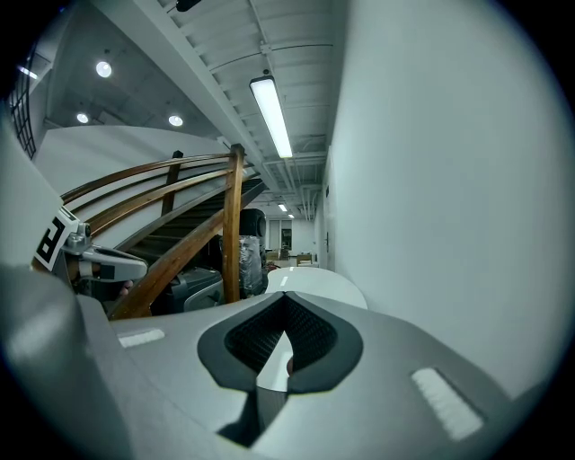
Does pixel 325,136 or pixel 334,168 sit farther from the camera?
Pixel 325,136.
Measure pixel 325,136 to pixel 372,164, straight line.
Roughly 1.58 m.
Is pixel 310,260 nearer than 10 m to the camera or not?
Yes.
Does pixel 267,169 or pixel 276,102 sit farther from the camera?
Pixel 267,169.
Give an estimate of the distance between pixel 267,169 and pixel 173,236.
Roughly 1.84 m.
From the camera, how far is pixel 173,236?
Roughly 1.20 m.
At what distance from the camera does pixel 372,164 appear?
Roughly 0.52 m.
Give me the direct distance from pixel 310,260 to pixel 334,168.
Roughly 3.80 m.
